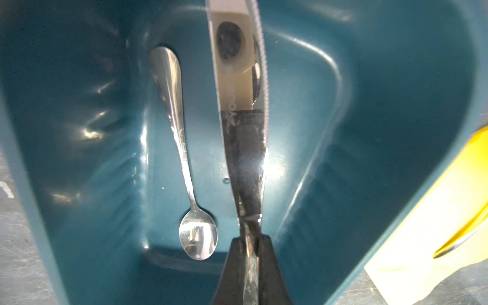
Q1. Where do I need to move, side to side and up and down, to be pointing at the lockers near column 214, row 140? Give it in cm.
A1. I can't spot any lockers.

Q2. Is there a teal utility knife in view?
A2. no

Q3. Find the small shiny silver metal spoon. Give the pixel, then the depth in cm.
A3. column 182, row 147, 13.0 cm

